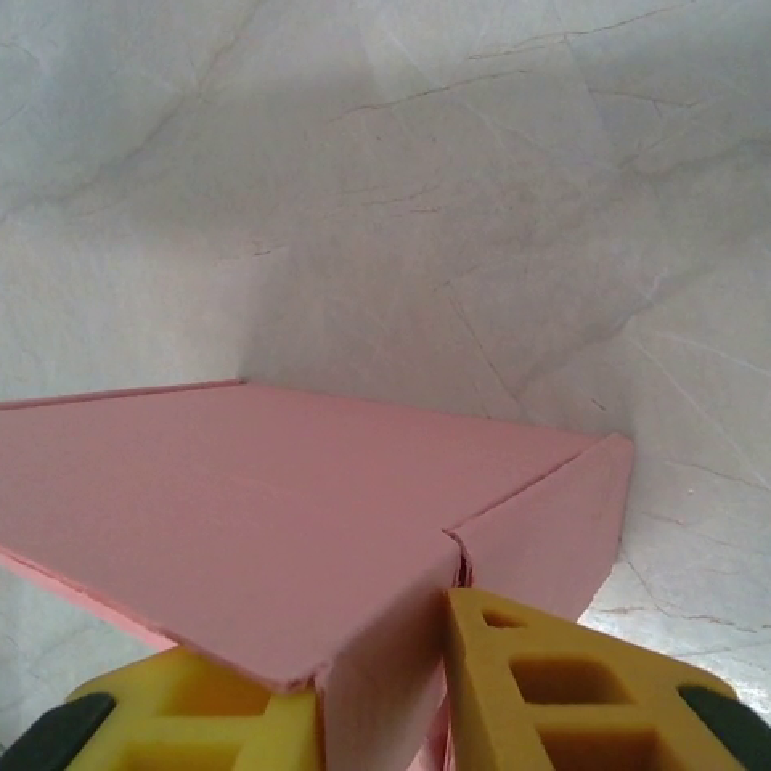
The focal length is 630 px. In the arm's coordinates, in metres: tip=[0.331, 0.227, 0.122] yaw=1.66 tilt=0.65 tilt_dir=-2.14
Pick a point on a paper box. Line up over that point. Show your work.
Paper box: at (281, 530)
Where the gripper would land: (585, 478)
Gap right in the image ≈ -0.019 m
Gap up in the image ≈ 0.013 m (measured parallel to the ground, though from here the point appears below the landing spot)
Image right, in the arm's axes = (cos(yaw), sin(yaw)) = (cos(1.66), sin(1.66)) = (-0.089, 0.996)
Image up, in the arm's axes = (-sin(yaw), cos(yaw)) = (-0.996, -0.089)
Move = gap right * image right + gap up * image up = -0.019 * (-0.089, 0.996) + 0.013 * (-0.996, -0.089) = (-0.011, -0.020) m
New position = tip + move = (0.331, 0.227) + (-0.011, -0.020) = (0.320, 0.207) m
Length of the move = sqrt((-0.011)^2 + (-0.020)^2) = 0.023 m
Lined up to begin with (within 0.02 m)? 0.023 >= 0.02, so no
